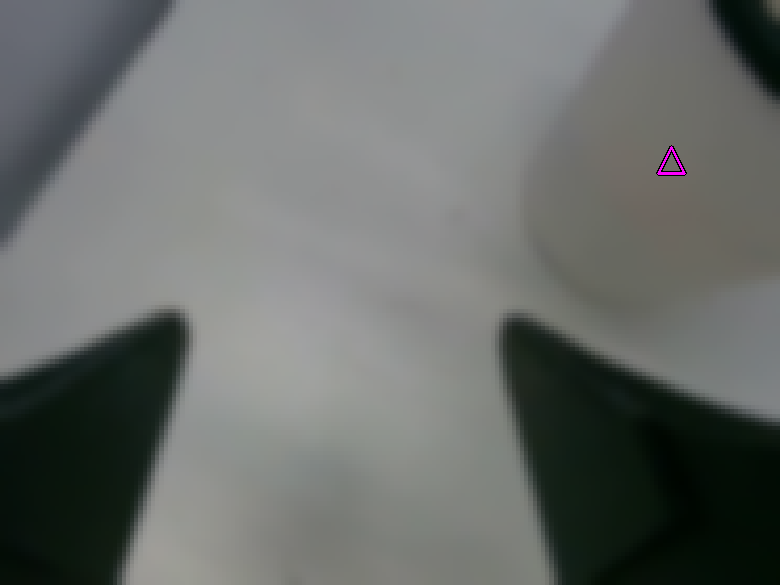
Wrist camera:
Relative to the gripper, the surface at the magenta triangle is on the right.
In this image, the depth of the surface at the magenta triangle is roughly 22.8 cm.
